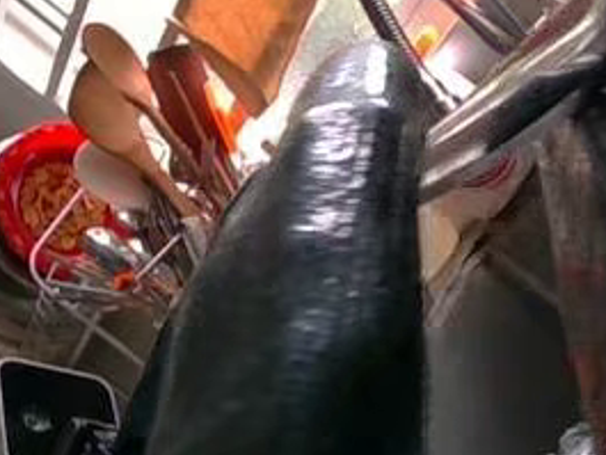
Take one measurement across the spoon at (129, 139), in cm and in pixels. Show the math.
Physical span ≈ 16.1 cm
Opposite edges: (73, 83), (199, 209)
Span in pixels = sqrt((199 - 73)^2 + (209 - 83)^2) = 178 px
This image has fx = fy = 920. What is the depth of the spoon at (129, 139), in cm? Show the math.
Depth = focal length * physical span / span in pixels = 920 * 16.1 / 178 = 83.2 cm
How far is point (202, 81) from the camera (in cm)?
88.3
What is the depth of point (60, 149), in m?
0.87
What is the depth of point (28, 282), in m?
0.83
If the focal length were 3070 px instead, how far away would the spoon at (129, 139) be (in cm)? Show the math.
Depth = focal length * physical span / span in pixels = 3070 * 16.1 / 178 = 277.7 cm
